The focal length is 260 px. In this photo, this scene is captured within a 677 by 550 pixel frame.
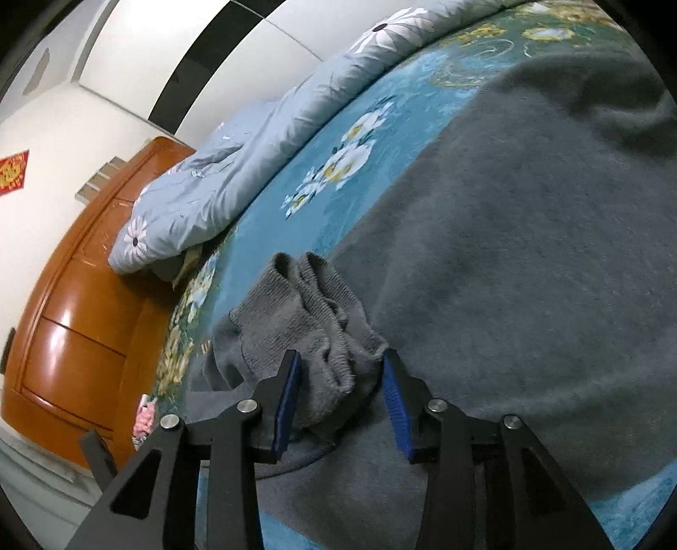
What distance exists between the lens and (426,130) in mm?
204

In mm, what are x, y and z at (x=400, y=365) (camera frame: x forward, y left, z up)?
(100, -26, -30)

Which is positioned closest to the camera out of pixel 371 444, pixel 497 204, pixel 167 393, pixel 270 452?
pixel 270 452

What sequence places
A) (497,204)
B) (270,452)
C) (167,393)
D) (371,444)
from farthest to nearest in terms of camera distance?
1. (167,393)
2. (371,444)
3. (497,204)
4. (270,452)

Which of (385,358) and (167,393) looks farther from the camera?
(167,393)

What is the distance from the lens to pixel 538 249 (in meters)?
0.07

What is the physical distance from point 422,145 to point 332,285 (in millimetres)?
159

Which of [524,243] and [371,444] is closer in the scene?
[524,243]

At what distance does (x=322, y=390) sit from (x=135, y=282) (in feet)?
3.26

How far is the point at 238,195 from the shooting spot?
1.804 ft

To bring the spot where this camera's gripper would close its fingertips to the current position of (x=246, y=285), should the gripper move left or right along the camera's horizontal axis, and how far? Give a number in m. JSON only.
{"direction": "left", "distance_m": 0.132}

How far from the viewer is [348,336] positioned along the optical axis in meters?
0.13

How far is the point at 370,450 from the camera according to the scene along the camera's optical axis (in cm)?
10.4

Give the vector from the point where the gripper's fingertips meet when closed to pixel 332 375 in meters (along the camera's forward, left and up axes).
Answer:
(-0.018, 0.003, -0.001)

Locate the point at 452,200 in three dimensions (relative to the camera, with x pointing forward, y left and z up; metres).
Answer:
(0.101, -0.050, 0.040)

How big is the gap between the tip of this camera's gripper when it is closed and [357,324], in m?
0.02

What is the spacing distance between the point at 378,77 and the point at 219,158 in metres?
0.65

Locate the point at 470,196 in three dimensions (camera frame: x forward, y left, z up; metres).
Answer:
(0.094, -0.056, 0.040)

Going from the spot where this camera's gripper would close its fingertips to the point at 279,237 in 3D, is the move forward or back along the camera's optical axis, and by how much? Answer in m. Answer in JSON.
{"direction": "forward", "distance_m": 0.220}

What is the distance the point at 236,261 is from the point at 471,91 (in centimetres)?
44.7

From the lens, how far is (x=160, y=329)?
30.69 inches

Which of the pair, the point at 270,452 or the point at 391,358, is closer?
the point at 270,452

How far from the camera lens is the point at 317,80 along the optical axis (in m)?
0.46

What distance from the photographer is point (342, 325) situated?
0.13m

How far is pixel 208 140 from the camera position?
0.96 meters

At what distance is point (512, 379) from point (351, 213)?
0.20 meters

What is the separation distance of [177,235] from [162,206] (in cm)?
16.4
